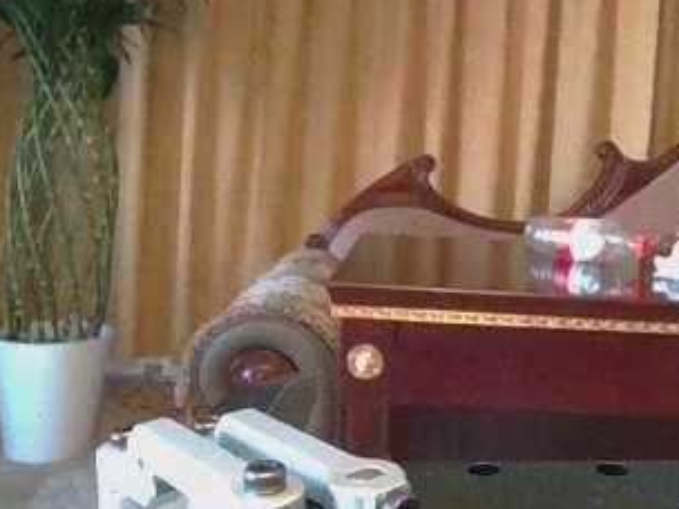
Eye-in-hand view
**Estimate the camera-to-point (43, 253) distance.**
approx. 2.77m

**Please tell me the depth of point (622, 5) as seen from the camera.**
approx. 3.01m

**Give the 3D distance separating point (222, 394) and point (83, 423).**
approx. 0.98m

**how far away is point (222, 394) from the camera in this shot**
approx. 1.86m

